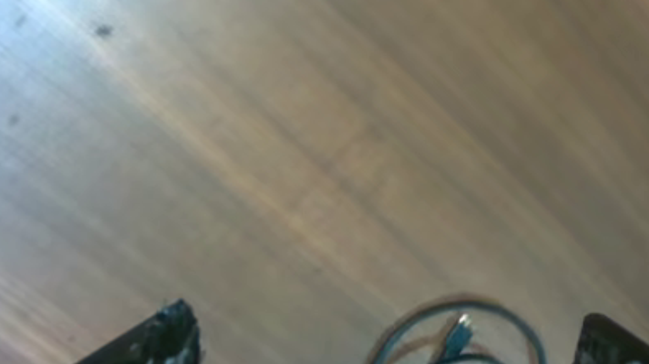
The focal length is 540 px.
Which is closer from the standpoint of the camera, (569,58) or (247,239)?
(247,239)

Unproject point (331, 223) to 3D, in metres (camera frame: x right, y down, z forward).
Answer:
(0.006, 0.028, 0.380)

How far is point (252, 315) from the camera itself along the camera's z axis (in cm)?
36.9

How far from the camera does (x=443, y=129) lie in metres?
0.400

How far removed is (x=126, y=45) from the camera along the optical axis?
0.348m

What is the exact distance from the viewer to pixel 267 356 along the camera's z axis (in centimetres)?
37.2

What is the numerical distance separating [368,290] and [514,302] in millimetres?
124

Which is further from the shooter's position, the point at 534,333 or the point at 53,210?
the point at 534,333

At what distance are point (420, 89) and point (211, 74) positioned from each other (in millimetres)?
150

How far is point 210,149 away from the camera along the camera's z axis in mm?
361

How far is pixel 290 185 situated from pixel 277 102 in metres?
0.057

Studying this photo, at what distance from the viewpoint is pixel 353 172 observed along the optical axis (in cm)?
38.4

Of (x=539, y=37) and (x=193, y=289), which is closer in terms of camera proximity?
(x=193, y=289)

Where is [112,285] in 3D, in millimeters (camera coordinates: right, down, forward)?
(-127, 63, 349)

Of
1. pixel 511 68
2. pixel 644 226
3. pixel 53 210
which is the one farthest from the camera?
pixel 644 226

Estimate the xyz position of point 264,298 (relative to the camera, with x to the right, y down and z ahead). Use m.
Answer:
(-0.039, 0.077, 0.370)

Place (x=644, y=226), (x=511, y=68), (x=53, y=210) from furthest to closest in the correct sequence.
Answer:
1. (x=644, y=226)
2. (x=511, y=68)
3. (x=53, y=210)

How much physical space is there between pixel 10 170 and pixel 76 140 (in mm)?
38

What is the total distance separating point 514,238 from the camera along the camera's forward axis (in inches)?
16.34

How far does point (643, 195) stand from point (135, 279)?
41.3cm

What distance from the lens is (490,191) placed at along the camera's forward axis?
1.343 feet

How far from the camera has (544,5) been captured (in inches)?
16.54

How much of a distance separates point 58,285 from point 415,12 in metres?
0.298
